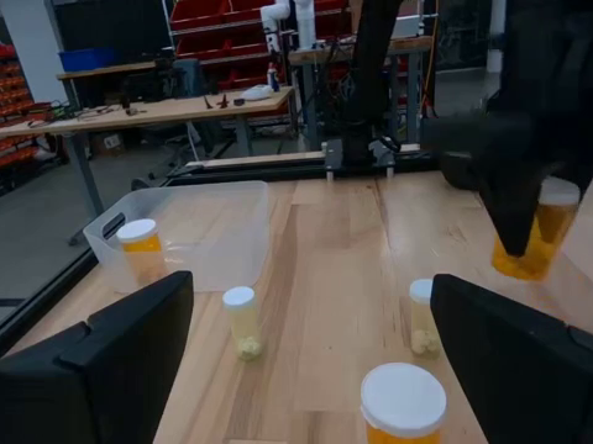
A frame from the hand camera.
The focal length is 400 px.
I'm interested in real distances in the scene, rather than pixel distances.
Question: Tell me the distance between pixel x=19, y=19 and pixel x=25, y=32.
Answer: 0.12 metres

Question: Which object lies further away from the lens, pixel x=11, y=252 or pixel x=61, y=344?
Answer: pixel x=11, y=252

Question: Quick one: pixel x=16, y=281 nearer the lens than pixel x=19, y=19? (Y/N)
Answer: Y

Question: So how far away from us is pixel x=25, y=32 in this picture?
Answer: 3.85 metres

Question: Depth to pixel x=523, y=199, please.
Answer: 0.25 metres

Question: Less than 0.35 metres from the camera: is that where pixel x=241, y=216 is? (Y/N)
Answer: N

